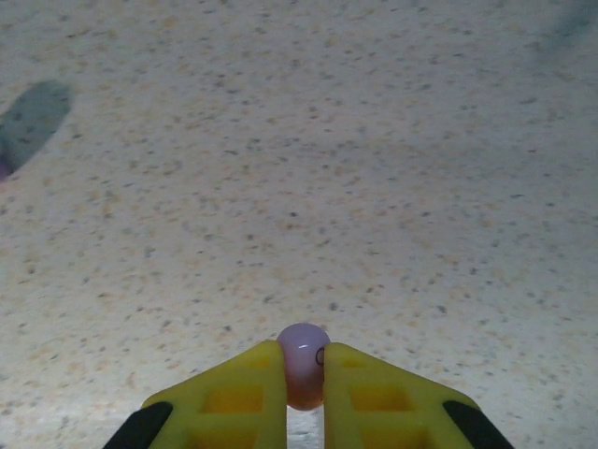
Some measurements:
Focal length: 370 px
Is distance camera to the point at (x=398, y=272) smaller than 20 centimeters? Yes.
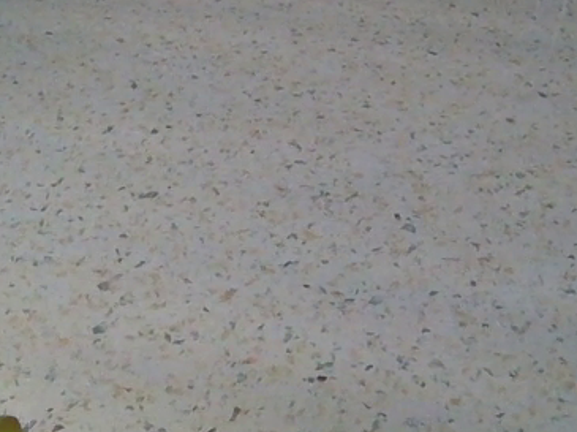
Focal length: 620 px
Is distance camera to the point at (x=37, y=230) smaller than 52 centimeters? Yes.
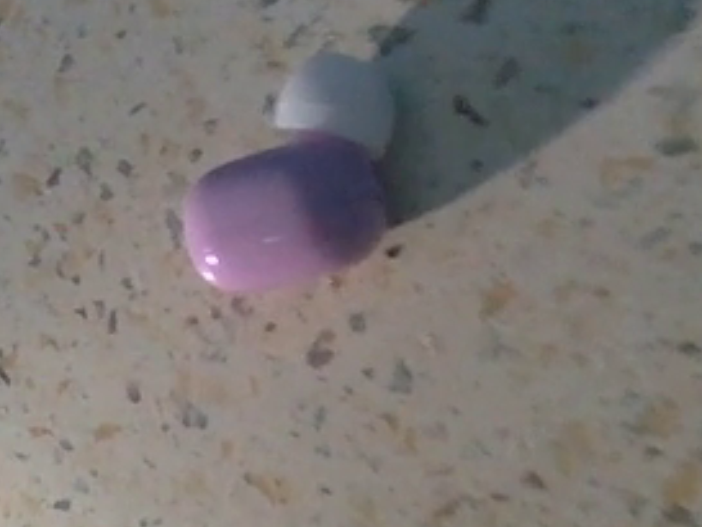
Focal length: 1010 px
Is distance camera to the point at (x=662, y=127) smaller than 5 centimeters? No.
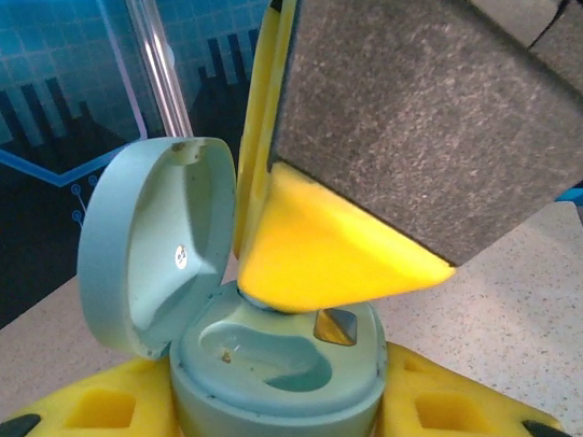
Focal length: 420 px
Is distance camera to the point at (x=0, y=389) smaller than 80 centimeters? Yes.
